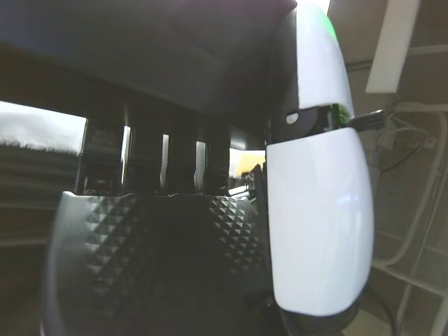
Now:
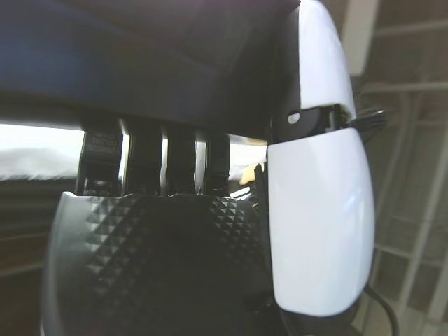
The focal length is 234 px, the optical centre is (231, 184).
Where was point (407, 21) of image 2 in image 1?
[447, 39]
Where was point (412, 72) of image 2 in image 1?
out of view
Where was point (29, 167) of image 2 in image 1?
[20, 137]
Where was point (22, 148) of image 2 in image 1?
[15, 116]
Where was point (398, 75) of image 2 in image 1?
[436, 95]
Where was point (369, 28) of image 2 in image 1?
[404, 46]
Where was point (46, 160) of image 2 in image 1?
[38, 132]
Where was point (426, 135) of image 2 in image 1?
out of view
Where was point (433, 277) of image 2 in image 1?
out of view
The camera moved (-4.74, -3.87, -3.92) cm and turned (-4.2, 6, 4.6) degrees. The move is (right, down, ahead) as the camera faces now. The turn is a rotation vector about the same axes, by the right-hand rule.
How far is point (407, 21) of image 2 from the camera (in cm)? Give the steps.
Match in image 1: (447, 39)
Lens distortion: too large to triangulate
Estimated depth ≈ 173.6 cm
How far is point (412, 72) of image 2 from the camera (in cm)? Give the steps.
Match in image 1: out of view, so can't triangulate
Estimated depth ≈ 177.3 cm
